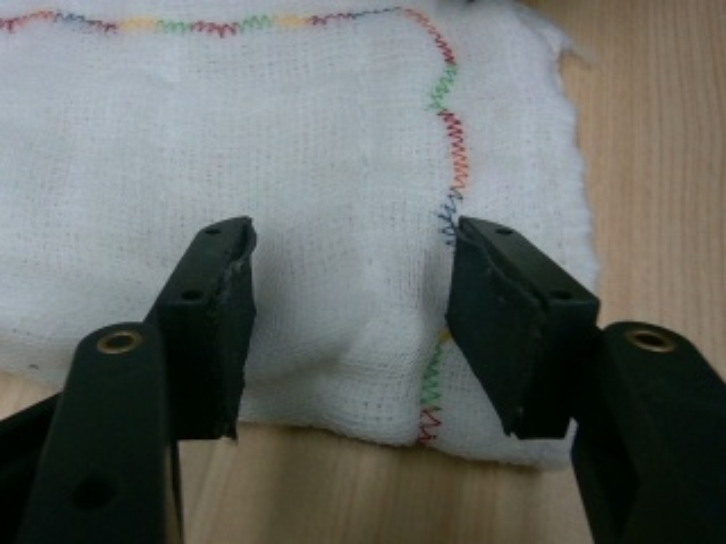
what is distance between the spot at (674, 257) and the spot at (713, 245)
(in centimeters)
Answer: 1.0 centimeters
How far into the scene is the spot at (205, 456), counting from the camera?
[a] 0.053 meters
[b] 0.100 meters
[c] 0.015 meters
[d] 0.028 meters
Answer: b
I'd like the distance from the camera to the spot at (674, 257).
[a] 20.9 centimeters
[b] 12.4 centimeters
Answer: b
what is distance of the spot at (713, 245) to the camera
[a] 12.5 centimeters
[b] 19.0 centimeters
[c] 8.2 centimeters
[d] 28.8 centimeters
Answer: a
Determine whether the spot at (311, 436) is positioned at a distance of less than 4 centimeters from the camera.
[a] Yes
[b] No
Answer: b
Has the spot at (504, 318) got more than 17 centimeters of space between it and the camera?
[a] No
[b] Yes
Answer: a
